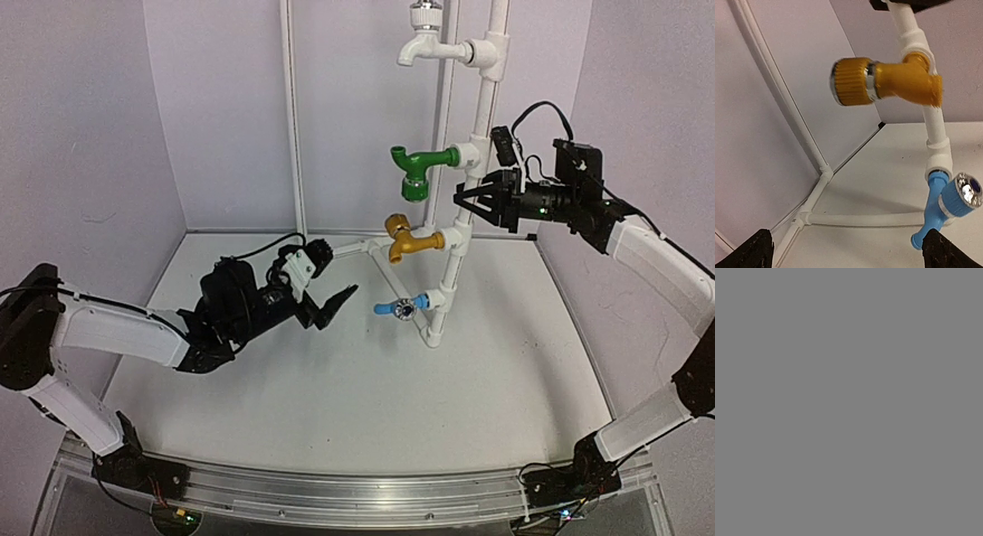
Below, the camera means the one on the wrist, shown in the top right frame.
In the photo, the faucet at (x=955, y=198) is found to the right of the gripper.
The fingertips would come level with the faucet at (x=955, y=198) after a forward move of 5.8 cm.
